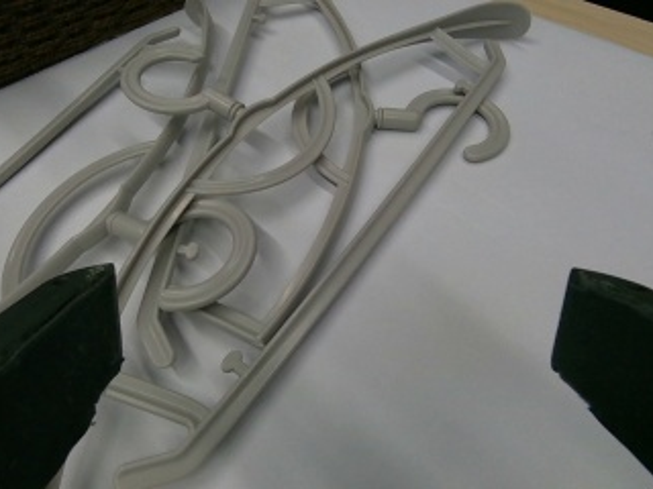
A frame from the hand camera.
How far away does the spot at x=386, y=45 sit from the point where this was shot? 325 millimeters.
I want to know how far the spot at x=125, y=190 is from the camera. 250 millimeters.
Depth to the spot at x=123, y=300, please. 207 millimeters.
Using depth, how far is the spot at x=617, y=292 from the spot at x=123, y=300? 197 millimeters.
